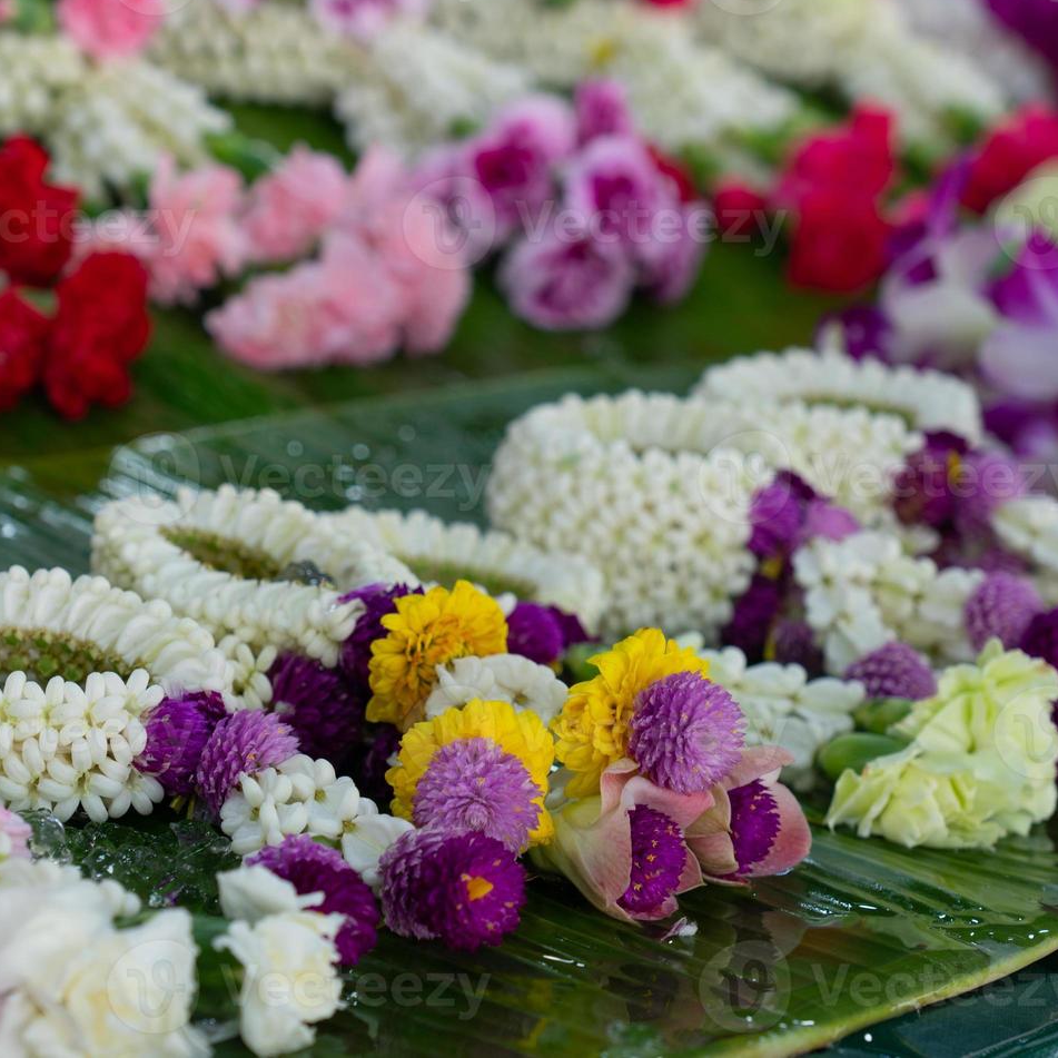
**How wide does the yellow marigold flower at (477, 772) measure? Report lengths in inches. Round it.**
Approx. 1 inch.

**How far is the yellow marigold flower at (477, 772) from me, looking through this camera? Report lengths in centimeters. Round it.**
Approx. 49 centimeters.

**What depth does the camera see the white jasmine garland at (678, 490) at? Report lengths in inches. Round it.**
Approx. 24 inches.

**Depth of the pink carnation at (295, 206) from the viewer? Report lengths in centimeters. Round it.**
Approx. 78 centimeters.

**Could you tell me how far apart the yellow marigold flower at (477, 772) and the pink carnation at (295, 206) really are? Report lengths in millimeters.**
Approx. 327 millimeters.

